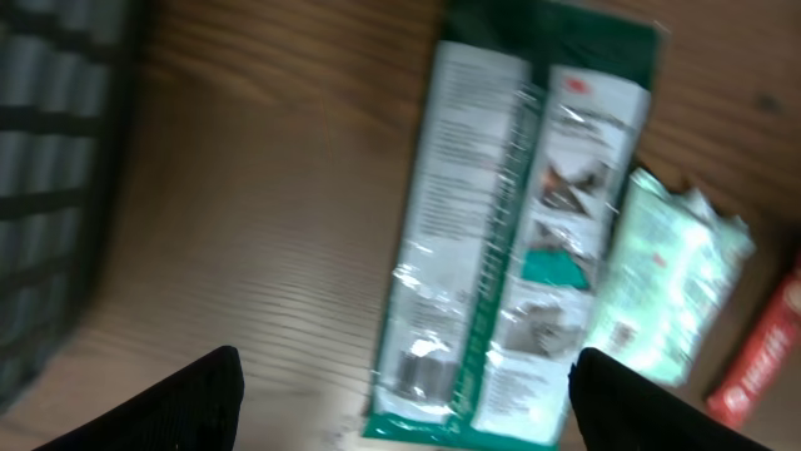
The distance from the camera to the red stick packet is 28cm.
